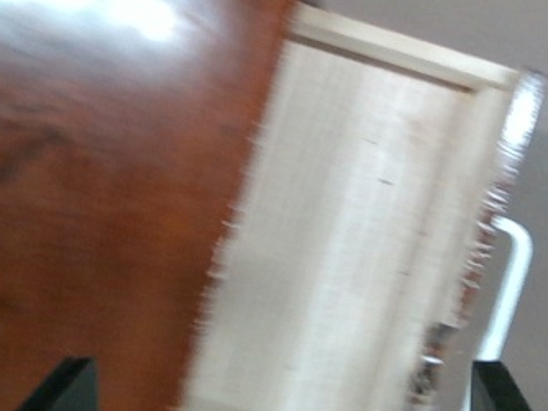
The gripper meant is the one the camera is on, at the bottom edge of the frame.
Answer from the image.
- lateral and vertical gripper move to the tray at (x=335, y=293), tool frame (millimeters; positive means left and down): [-17, 46]
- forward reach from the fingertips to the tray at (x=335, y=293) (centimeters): 22.8
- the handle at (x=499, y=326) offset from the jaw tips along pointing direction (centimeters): 34.2
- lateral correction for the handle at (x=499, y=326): right
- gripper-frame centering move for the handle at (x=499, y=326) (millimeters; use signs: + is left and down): [-152, 109]
